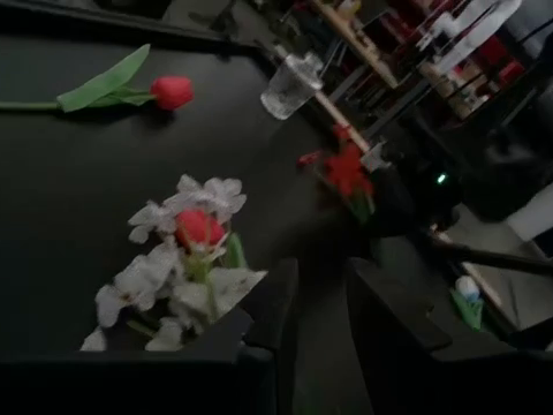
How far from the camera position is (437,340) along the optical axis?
6.0cm

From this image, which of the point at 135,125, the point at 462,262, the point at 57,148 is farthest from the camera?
the point at 462,262

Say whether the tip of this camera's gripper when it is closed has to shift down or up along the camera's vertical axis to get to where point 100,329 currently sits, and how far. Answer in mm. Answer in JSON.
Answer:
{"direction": "down", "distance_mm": 52}

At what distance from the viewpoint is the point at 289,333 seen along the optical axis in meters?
0.077

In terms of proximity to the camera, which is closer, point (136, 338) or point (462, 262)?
point (136, 338)

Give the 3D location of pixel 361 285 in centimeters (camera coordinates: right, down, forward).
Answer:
(2.0, 1.8, 8.7)

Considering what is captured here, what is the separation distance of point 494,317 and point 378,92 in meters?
3.039

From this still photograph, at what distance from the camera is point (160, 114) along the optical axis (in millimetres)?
396

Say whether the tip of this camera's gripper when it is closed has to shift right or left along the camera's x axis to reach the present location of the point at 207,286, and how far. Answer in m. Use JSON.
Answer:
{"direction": "left", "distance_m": 0.058}

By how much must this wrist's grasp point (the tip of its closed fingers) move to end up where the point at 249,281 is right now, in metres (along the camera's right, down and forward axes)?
(-0.031, 0.028, 0.134)

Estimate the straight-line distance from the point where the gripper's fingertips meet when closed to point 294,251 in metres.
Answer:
0.292

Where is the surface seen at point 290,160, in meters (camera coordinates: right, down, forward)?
(0.021, -0.066, 0.533)

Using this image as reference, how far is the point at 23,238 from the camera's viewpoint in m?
0.227

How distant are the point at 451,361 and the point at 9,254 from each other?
24.1cm

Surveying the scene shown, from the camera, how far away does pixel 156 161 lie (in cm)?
34.7

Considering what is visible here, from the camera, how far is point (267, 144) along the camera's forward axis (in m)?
0.518

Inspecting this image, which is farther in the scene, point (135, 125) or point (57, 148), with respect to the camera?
point (135, 125)

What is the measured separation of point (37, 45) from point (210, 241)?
24.2 cm

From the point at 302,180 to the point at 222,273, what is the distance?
29.8 centimetres

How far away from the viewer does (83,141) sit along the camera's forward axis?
1.002 feet

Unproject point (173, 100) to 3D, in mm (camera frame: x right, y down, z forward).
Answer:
(-106, -110, 389)

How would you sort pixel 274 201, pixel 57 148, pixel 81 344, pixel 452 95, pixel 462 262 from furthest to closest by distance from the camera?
1. pixel 452 95
2. pixel 462 262
3. pixel 274 201
4. pixel 57 148
5. pixel 81 344

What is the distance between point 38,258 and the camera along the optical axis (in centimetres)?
22.5

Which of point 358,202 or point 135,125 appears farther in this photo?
point 358,202

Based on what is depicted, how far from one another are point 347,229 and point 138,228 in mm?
311

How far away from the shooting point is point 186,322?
0.799ft

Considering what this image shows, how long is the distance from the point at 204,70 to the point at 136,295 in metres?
0.384
